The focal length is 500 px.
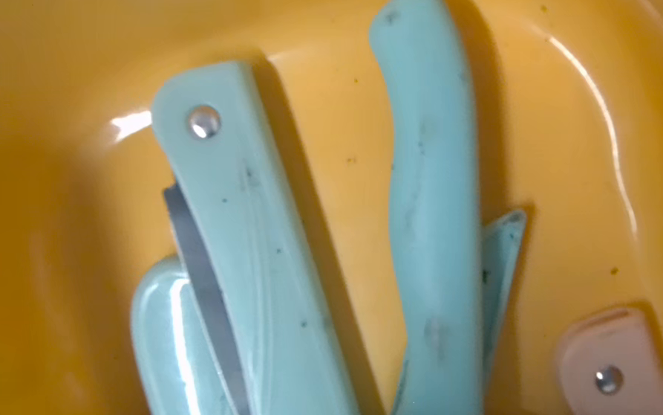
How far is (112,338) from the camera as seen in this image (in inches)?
4.95

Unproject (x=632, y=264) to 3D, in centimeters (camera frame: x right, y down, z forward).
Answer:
(6.7, 1.2, 10.1)

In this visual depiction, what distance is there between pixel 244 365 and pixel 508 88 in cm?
7.8

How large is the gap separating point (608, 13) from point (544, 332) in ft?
0.21

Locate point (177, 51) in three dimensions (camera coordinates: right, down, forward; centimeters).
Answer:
(-3.1, -3.1, 11.3)

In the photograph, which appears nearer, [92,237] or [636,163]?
[636,163]

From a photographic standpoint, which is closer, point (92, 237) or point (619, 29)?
point (619, 29)

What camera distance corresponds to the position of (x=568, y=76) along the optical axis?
0.333ft

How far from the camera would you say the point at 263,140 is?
4.22 inches

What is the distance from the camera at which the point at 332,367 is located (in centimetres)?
10.6

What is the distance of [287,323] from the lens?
106 millimetres

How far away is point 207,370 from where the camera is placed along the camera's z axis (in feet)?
0.36

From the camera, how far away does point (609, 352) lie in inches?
3.78

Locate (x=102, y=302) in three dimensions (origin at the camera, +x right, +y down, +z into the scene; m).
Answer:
(-0.050, 0.020, 0.126)

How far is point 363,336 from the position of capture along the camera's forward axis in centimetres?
11.4

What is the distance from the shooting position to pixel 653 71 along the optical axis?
89 mm

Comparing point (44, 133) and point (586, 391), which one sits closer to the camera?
point (586, 391)

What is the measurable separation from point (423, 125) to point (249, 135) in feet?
0.12

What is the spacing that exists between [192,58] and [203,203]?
0.03 metres

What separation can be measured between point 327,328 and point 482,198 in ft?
0.14
